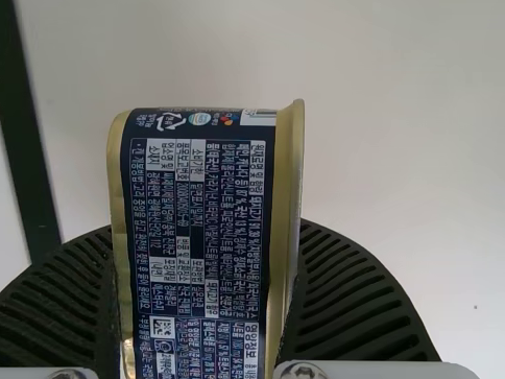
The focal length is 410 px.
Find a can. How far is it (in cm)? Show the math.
Pixel: (205, 181)
Edge pixels: (114, 255), (296, 255)
Size in pixels = 296 - 114 = 182 px
Real size ≈ 4.6 cm
Depth = focal length · real size / size in pixels = 410 · 4.6 / 182 = 10.4 cm
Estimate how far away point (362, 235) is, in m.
0.24
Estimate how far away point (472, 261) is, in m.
0.26
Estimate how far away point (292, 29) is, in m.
0.20
